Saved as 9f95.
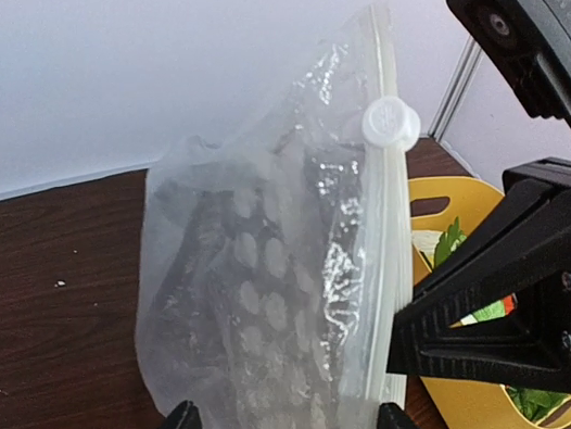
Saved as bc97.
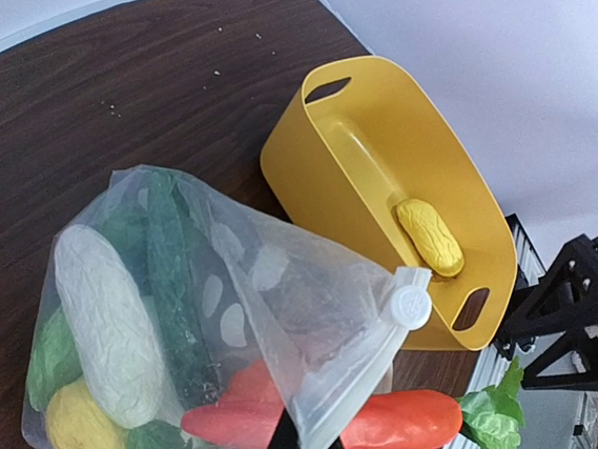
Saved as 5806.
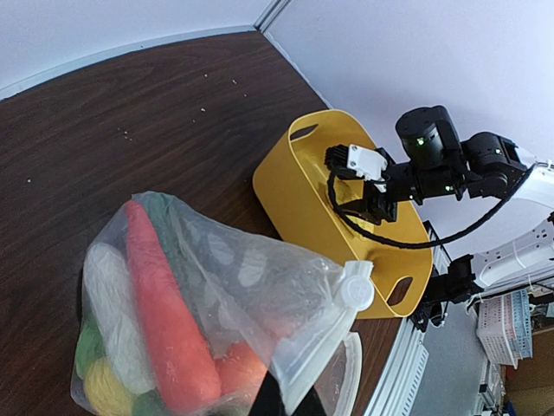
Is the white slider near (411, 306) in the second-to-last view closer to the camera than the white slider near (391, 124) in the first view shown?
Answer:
No
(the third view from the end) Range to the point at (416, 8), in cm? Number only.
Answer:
55
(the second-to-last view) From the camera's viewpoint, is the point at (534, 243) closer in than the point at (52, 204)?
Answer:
No
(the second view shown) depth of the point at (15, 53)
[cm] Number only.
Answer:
26
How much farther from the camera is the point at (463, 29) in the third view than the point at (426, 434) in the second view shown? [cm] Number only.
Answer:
28
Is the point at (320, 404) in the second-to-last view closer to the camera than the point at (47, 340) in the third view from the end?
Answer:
Yes
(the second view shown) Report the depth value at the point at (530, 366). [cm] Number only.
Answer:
23
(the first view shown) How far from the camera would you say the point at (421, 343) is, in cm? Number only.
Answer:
10
